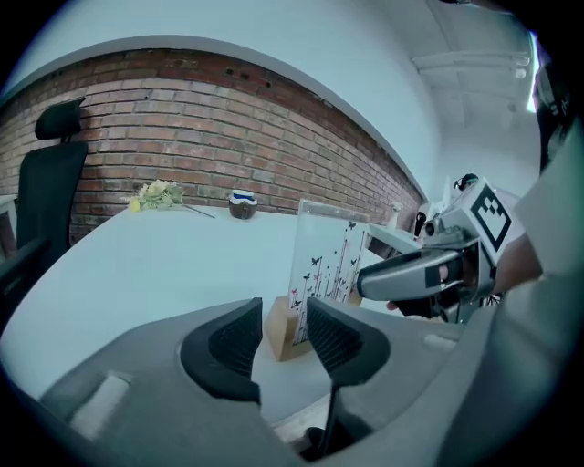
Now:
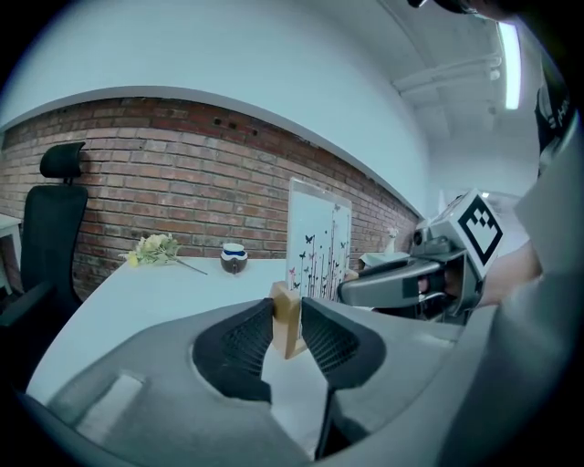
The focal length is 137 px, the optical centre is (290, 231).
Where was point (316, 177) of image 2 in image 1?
[327, 136]
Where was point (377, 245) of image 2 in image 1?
[380, 218]
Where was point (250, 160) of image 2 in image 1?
[262, 111]
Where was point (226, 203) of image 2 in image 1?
[235, 153]
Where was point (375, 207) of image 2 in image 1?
[382, 178]
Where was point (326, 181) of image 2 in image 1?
[337, 143]
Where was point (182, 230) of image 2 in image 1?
[186, 180]
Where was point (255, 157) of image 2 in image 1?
[266, 108]
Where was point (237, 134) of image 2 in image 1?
[250, 85]
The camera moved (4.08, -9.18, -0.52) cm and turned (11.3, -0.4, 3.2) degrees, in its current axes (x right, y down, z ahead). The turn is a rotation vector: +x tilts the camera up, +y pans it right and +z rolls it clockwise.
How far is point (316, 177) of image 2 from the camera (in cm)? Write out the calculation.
Same point in image 1: (327, 136)
Lens distortion: too large to triangulate
Depth by eye ≈ 83.4 cm
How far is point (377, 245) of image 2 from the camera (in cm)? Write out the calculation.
Same point in image 1: (380, 218)
Lens distortion: too large to triangulate
Depth by eye ≈ 137.9 cm
